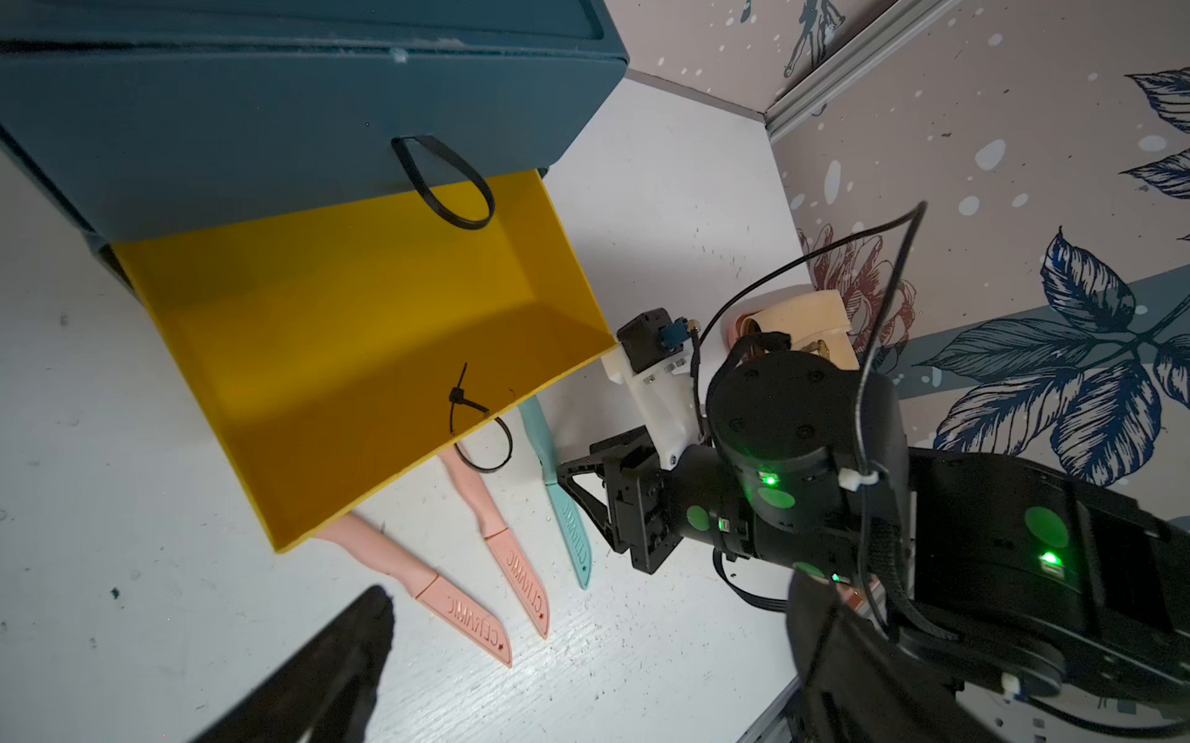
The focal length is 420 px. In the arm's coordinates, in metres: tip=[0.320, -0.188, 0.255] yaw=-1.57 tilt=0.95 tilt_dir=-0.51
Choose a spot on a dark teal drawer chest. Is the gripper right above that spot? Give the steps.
Dark teal drawer chest: at (290, 128)
Spot straight below the gripper: (396, 541)
Gap right in the image ≈ -0.080 m
Gap up in the image ≈ 0.123 m
Image right, in the arm's axes = (cos(yaw), sin(yaw)) = (cos(-1.57), sin(-1.57)) = (0.001, -1.000)
Image up, in the arm's axes = (-sin(yaw), cos(yaw)) = (1.000, 0.001)
Move = gap right * image right + gap up * image up = -0.080 * (0.001, -1.000) + 0.123 * (1.000, 0.001) = (0.123, 0.080) m
New position = tip + move = (0.320, -0.188) + (0.123, 0.080) = (0.443, -0.108) m
Distance to move = sqrt(0.123^2 + 0.080^2) = 0.147 m
Lined up (within 0.02 m)? 0.147 >= 0.02, so no
